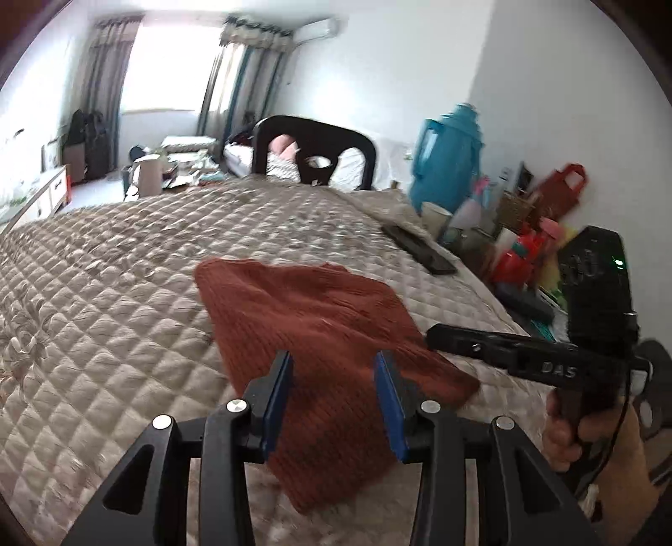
<question>is the quilted bed at pixel <126, 294> behind the spot at <249, 369> depth-wise
Answer yes or no.</question>
<answer>Yes</answer>
<question>how far is the spot at <245, 161> from the quilted bed at pixel <126, 294> in real life</question>
<answer>~263.8 cm</answer>
<question>The spot at <260, 492> or the spot at <245, 161>, farther from camera?</question>
<answer>The spot at <245, 161></answer>
<question>what is distance of the spot at <201, 91> to the camera</question>
<answer>~264.6 cm</answer>
<question>The spot at <232, 340> is how far from the camera?</question>
<answer>~15.1 cm</answer>
<question>Please tell me the depth of the spot at <484, 304> as seen from the camera.</question>
<answer>~37.2 cm</answer>
